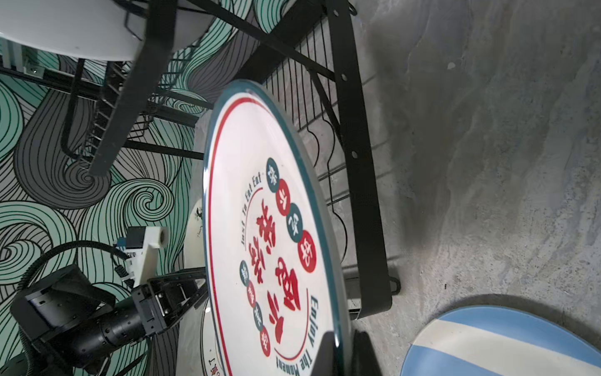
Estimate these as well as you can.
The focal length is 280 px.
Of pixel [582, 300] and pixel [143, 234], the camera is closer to pixel [582, 300].
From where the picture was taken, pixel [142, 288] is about 40.6 centimetres away.
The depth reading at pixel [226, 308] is 23.1 centimetres.
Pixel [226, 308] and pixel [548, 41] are 33.9 centimetres apart.
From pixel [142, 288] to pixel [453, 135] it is 42.4 centimetres.
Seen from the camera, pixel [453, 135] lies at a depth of 26.5 centimetres.
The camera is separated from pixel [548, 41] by 21.3 centimetres.
